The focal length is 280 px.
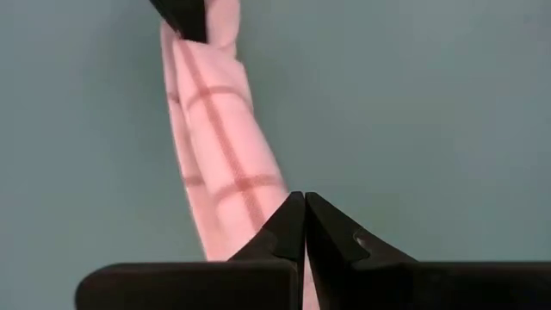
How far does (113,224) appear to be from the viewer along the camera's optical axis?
223mm

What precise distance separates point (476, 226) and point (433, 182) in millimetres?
50

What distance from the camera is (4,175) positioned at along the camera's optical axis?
218 mm

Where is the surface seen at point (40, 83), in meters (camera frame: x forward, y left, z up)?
(0.226, 0.194, 0.061)

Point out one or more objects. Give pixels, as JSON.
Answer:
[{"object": "towel", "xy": [219, 129]}]

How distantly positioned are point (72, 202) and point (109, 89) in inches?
3.86

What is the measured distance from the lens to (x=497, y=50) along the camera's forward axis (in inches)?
10.60

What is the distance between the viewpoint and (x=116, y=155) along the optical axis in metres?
0.235

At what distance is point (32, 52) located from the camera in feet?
0.749

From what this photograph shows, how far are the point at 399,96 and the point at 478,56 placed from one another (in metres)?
0.089

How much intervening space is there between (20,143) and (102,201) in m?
0.077

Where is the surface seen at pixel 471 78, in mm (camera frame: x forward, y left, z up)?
(268, -188, 76)

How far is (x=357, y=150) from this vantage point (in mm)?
258

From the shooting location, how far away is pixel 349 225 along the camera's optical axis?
0.252 feet

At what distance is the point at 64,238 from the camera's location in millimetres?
217
